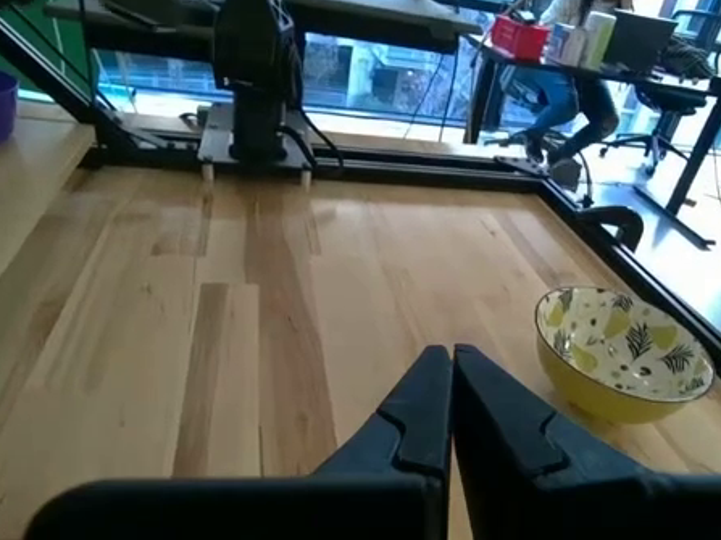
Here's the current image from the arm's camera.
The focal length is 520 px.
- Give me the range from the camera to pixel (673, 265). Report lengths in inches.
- Looks like 97 in.
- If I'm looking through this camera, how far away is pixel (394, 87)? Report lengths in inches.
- Maybe 133 in.
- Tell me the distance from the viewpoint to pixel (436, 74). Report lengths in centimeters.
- Depth: 332 cm.
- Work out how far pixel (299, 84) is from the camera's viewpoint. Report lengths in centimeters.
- 62 cm.
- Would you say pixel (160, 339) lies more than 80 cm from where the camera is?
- no
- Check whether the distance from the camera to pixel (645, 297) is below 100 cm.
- yes
